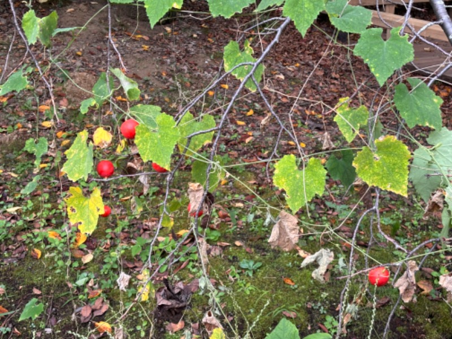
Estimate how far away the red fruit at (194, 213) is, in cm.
130.1
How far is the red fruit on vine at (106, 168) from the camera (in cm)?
144.9
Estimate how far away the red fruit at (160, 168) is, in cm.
130.1
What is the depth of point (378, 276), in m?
1.737
